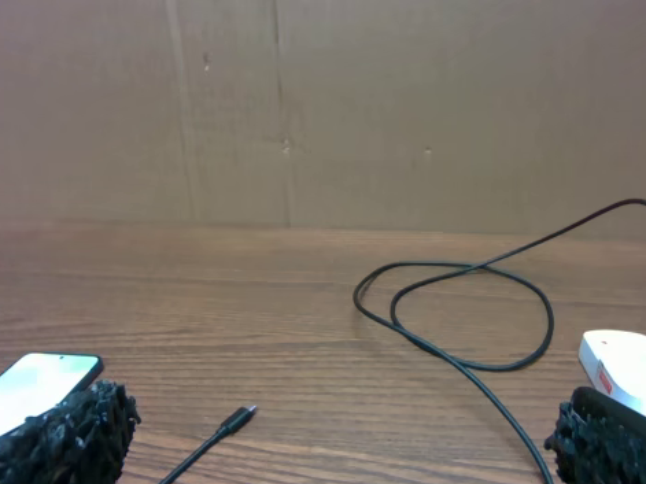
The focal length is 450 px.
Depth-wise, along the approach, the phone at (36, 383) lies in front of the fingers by 21.1 cm.
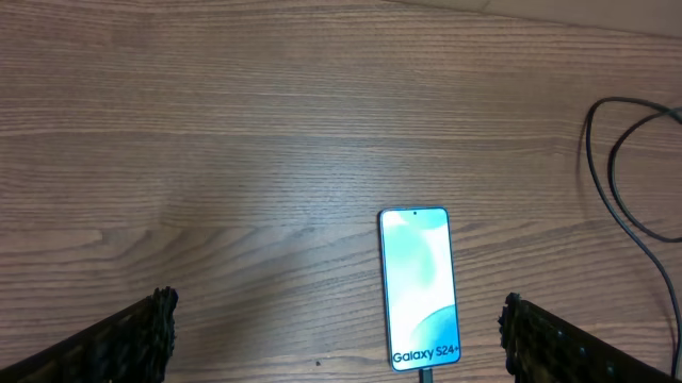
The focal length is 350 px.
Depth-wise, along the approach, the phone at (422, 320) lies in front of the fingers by 18.2 cm.
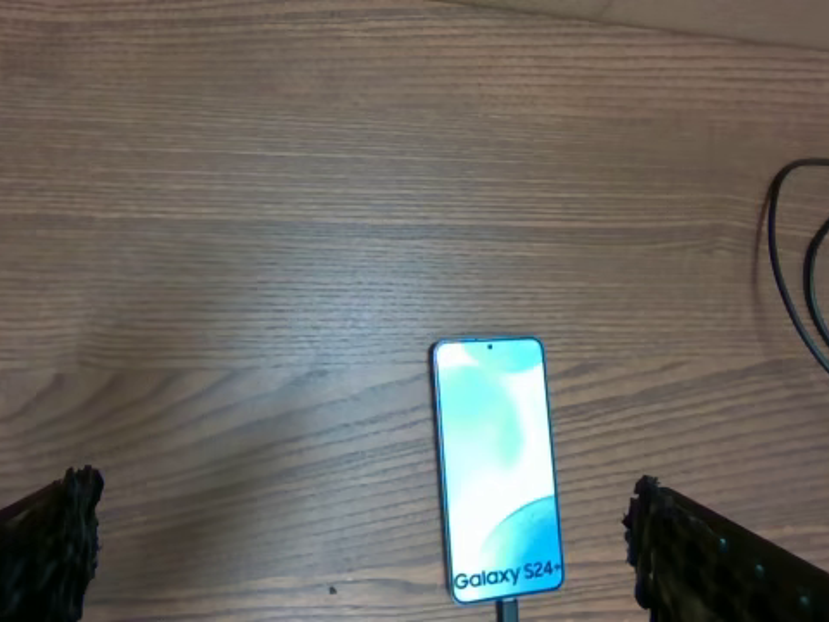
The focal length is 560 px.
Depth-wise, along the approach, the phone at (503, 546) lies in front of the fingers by 17.3 cm.
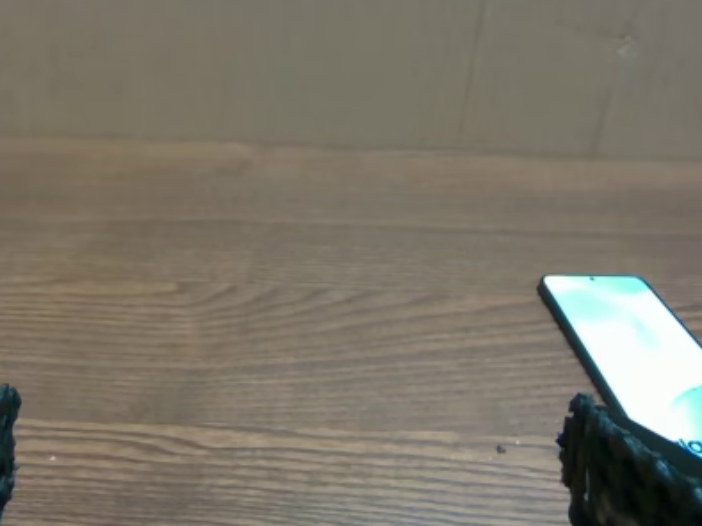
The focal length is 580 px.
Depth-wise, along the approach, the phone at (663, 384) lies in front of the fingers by 18.0 cm.
